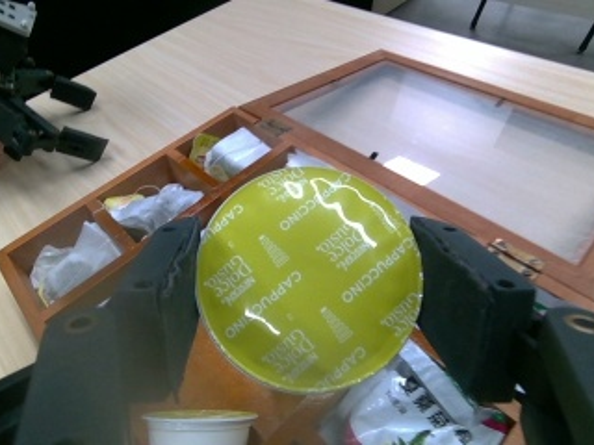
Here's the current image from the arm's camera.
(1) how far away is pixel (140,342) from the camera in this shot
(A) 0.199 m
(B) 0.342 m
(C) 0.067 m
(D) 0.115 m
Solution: (C) 0.067 m
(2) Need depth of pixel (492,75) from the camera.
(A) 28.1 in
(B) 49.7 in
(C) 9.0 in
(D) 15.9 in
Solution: (D) 15.9 in
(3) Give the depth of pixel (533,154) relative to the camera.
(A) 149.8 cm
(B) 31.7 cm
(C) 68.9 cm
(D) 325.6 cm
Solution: (B) 31.7 cm
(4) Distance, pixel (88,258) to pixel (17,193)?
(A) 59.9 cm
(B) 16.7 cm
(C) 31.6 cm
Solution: (B) 16.7 cm
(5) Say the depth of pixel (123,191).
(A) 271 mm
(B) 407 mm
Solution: (A) 271 mm
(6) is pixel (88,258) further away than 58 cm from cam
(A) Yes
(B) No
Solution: (B) No
